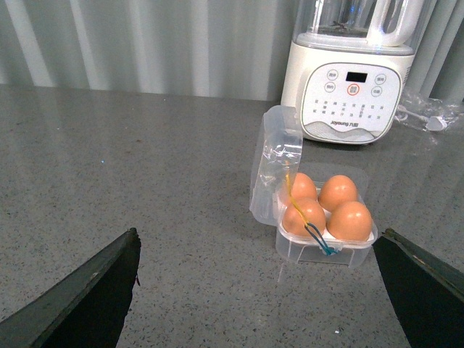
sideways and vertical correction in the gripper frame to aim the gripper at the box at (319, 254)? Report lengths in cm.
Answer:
7.9 cm right and 14.0 cm down
